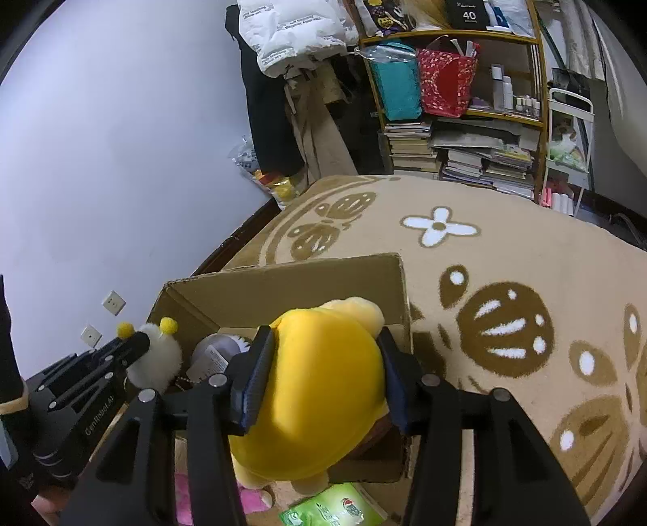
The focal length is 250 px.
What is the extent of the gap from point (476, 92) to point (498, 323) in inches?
40.20

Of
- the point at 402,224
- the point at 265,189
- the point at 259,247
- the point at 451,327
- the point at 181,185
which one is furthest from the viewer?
the point at 265,189

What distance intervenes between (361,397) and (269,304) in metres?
0.18

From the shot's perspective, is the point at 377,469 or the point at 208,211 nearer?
the point at 377,469

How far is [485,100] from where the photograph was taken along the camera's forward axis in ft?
2.25

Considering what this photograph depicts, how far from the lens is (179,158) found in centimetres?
90.7

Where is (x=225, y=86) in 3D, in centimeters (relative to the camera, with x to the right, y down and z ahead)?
(-47.1, -87.6, 89.4)

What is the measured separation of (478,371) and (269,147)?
41.84 inches

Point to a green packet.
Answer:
(335, 505)

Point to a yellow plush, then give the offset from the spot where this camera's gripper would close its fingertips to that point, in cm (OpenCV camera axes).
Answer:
[319,388], offset (-0.3, 0.5, -4.9)

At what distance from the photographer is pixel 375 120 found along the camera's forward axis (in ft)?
3.32

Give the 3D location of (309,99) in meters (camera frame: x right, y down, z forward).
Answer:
(-0.058, -0.705, 0.866)

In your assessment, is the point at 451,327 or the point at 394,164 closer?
the point at 451,327

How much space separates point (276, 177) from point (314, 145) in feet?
0.76

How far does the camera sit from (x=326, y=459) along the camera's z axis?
7.3 cm

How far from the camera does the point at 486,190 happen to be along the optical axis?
0.37 metres

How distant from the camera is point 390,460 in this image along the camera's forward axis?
163 mm

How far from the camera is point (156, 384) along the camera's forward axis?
0.19 meters

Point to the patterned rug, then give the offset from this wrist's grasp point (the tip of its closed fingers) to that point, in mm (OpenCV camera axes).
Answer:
(506,262), offset (232, -44, 128)

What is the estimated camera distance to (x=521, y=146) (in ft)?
2.27
